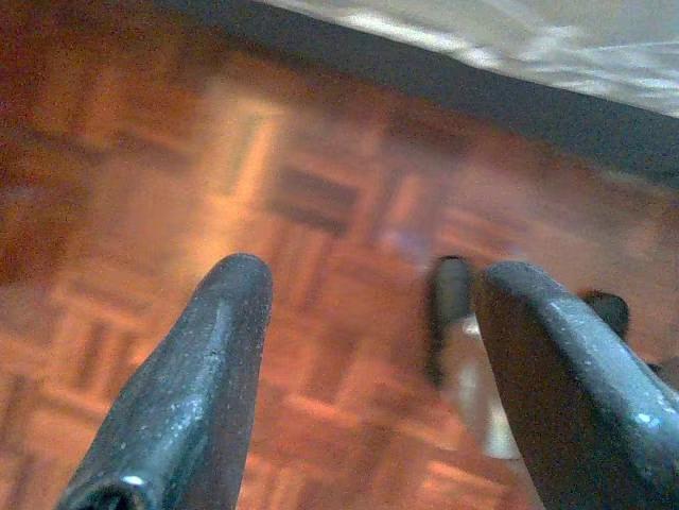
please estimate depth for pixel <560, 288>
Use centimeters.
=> 8.0 cm
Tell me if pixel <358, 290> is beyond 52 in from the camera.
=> no
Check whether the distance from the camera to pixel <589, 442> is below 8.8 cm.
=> yes
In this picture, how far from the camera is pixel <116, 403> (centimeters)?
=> 5.9 cm
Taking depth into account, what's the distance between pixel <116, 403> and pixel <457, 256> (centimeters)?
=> 61.4 cm
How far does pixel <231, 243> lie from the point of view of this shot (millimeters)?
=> 631 mm
